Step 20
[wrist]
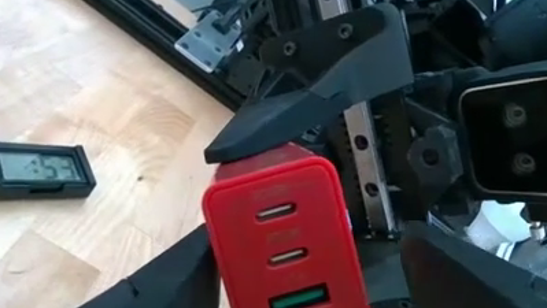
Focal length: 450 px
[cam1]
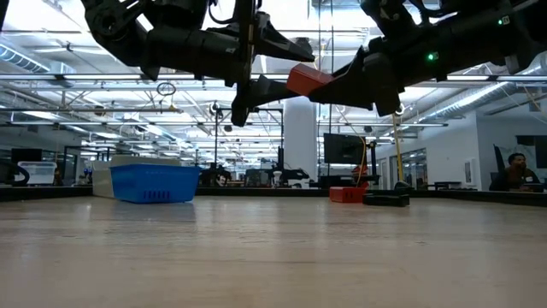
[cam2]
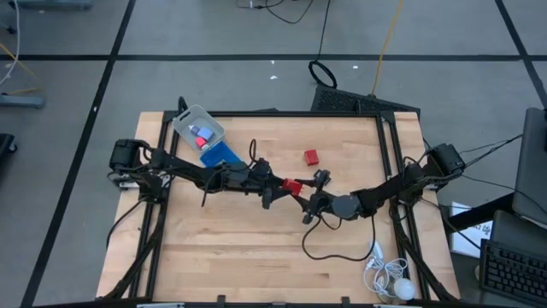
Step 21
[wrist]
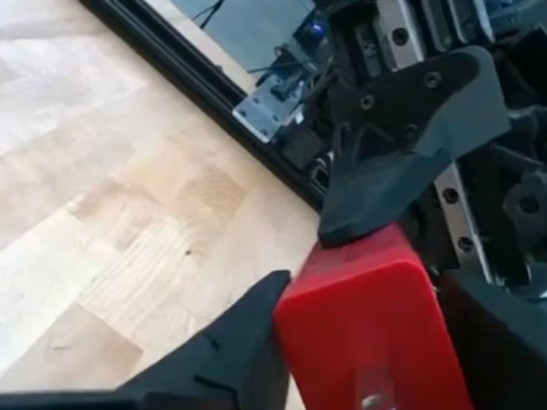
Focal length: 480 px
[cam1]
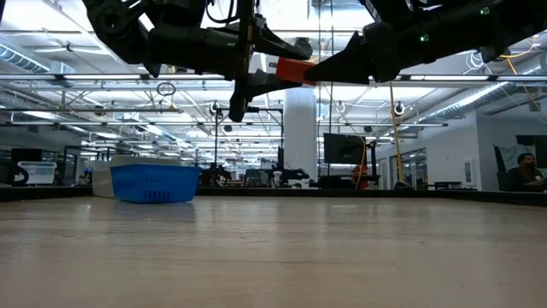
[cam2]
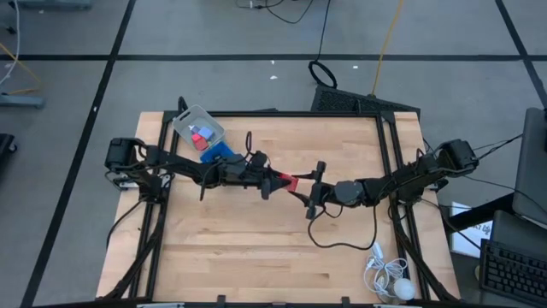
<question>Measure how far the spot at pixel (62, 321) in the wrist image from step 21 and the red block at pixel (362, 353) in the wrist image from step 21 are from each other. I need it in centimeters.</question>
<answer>I'd say 22.7 centimeters.</answer>
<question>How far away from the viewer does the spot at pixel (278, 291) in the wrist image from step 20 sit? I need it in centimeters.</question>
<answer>9.0 centimeters from the camera.</answer>
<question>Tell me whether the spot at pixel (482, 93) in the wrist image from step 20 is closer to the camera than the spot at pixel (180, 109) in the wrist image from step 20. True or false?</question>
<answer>True.</answer>
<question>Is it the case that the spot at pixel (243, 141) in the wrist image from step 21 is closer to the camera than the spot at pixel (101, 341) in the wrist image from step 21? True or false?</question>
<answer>False.</answer>
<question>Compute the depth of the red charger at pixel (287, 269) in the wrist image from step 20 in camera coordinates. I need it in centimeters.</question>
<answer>Estimated at 8.9 centimeters.</answer>
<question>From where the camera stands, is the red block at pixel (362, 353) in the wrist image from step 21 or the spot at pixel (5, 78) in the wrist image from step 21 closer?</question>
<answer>Should be the red block at pixel (362, 353) in the wrist image from step 21.</answer>
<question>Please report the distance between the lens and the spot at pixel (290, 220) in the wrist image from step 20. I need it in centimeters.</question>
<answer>The camera is 8.9 centimeters from the spot at pixel (290, 220) in the wrist image from step 20.</answer>
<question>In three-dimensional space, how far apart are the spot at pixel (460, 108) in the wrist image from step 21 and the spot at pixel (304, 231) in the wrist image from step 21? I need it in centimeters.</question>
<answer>My estimate is 35.3 centimeters.</answer>
